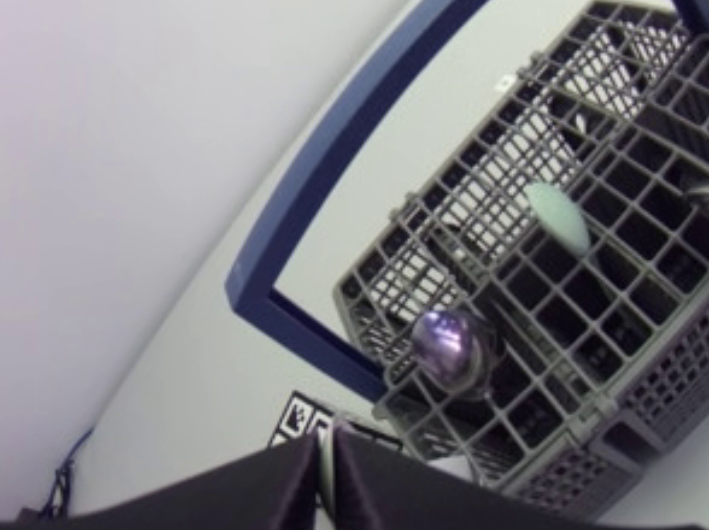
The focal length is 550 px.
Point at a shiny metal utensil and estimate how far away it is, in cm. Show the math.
Pixel: (456, 343)
Endpoints: (414, 330), (494, 370)
Size in the image = √((494 - 414)² + (370 - 330)²) = 89 px
Physical size ≈ 3.2 cm
Depth = focal length × physical size / size in the image = 550 × 3.2 / 89 = 19.8 cm
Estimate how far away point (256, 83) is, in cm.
62.7
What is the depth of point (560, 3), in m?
0.413
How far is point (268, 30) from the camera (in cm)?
59.7
